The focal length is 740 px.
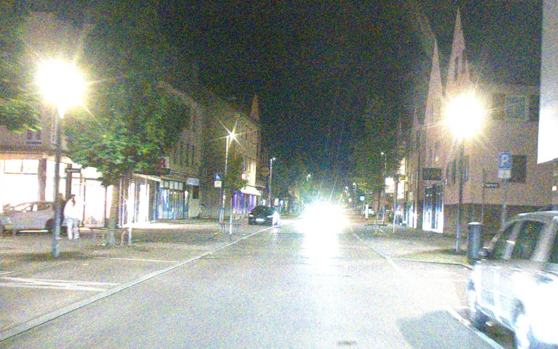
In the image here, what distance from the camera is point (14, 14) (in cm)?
1539

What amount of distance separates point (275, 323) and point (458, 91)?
108 ft

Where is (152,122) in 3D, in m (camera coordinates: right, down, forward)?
(-4.04, -1.59, 24.23)

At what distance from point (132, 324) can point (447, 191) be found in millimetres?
35153

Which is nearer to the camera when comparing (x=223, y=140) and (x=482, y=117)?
(x=482, y=117)

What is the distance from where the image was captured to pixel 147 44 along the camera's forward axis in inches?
1022

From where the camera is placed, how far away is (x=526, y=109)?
119 feet

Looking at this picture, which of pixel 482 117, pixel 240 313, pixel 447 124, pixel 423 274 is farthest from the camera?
pixel 447 124

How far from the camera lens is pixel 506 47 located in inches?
1488

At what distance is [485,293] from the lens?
9.16 meters

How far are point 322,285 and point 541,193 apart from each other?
79.0 ft

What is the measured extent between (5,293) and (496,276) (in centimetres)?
808

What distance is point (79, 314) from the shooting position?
10676 mm

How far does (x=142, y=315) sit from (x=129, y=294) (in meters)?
2.68

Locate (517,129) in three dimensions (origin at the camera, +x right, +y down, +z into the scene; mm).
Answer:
(11797, -2119, 36003)

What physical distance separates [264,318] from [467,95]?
29.8 meters

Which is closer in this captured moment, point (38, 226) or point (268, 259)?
point (268, 259)

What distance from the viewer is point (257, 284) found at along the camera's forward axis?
15.3 m

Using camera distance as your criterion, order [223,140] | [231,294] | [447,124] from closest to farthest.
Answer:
[231,294] < [447,124] < [223,140]

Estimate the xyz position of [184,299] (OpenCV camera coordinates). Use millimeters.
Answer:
(-1590, 2020, 12609)

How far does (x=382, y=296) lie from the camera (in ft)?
43.4

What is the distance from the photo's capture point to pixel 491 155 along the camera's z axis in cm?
3599

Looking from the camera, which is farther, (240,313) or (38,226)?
(38,226)
